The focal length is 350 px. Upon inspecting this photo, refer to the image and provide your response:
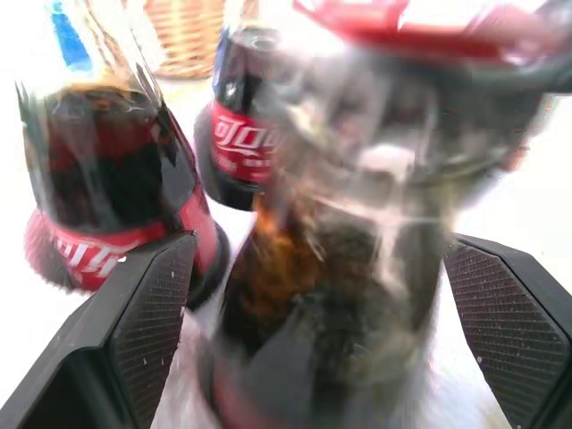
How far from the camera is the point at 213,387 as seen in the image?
0.094 m

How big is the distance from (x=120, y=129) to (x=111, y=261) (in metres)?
0.044

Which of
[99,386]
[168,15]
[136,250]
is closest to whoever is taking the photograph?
[99,386]

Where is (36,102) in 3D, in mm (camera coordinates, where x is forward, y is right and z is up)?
(94, -68, 31)

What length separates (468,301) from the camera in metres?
0.087

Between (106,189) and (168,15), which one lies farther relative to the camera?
(168,15)

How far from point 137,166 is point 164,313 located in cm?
4.7

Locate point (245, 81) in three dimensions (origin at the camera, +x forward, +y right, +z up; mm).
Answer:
(156, -18, 60)

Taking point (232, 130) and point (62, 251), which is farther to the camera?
point (232, 130)

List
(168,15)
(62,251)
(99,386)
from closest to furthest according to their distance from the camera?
(99,386) < (62,251) < (168,15)

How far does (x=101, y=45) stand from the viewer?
0.089m

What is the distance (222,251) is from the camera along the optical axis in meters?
0.156

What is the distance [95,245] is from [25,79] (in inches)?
1.99

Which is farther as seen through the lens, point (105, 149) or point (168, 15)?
point (168, 15)

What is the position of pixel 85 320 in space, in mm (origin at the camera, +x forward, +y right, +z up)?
(61, -35, -19)

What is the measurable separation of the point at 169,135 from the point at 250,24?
70 millimetres

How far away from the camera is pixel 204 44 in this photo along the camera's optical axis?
0.409 metres

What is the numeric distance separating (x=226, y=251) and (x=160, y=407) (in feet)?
0.251

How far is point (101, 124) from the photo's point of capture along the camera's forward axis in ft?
0.314

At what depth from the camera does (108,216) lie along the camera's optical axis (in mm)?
106

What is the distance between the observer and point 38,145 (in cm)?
10.0

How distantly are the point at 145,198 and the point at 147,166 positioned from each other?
1.0 cm

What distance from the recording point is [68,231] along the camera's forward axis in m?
0.112
